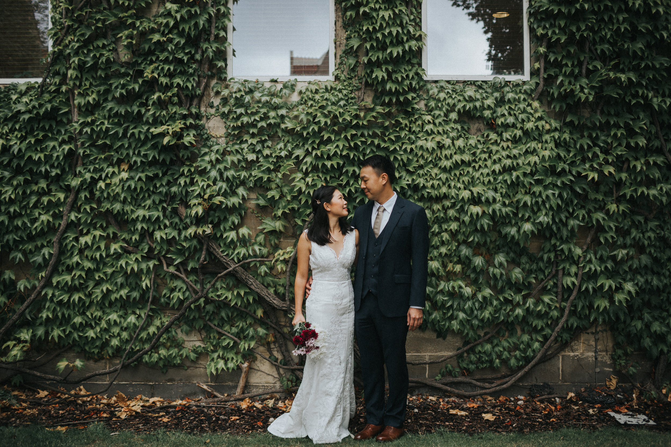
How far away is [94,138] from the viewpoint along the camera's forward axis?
4.24 m

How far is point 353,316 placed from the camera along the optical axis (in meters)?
3.38

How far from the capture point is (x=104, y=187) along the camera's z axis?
4180 mm

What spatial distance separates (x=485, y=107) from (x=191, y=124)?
324cm

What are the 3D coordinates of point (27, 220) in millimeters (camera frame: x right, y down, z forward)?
(-3308, -35, 4172)

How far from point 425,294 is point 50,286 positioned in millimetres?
3949

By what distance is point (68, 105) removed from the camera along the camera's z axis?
4.29 metres

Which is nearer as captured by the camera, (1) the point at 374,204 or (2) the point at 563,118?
(1) the point at 374,204

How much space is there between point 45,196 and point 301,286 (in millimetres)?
3073

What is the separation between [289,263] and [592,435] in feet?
10.3

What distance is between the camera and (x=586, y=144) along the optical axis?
13.6 feet

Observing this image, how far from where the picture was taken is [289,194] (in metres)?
4.19

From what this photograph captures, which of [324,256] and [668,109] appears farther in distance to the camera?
[668,109]

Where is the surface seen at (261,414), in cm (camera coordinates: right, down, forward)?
(-72, 187, 379)

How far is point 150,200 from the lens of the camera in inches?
166

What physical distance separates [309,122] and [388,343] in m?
2.44

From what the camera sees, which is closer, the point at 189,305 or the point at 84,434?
the point at 84,434

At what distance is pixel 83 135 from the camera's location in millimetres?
4227

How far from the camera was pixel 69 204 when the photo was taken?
4.19 meters

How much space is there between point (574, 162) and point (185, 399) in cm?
489

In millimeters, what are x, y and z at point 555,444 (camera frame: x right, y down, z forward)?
(1788, 1797, 3150)
